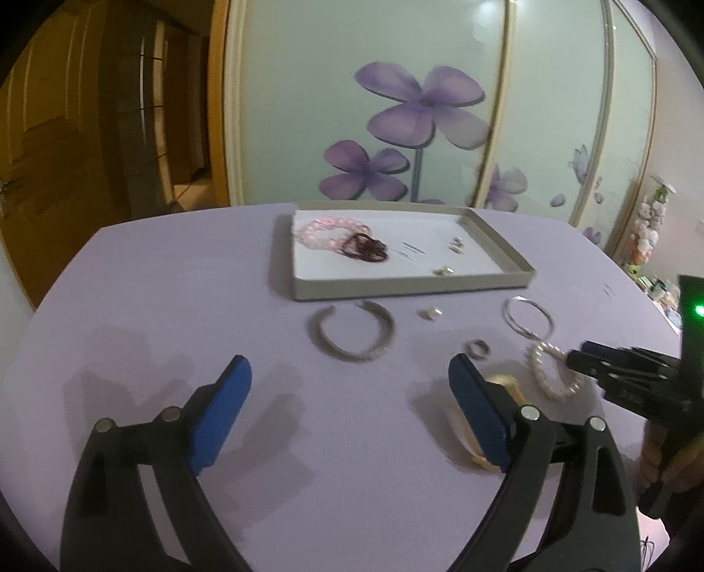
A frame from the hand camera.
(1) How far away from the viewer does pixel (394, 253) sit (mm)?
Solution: 332
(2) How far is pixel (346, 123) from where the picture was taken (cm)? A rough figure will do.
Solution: 65
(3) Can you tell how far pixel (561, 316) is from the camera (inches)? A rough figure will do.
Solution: 11
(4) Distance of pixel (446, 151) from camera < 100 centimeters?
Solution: Yes
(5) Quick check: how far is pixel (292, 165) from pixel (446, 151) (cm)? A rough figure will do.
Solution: 48
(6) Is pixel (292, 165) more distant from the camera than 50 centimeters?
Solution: Yes
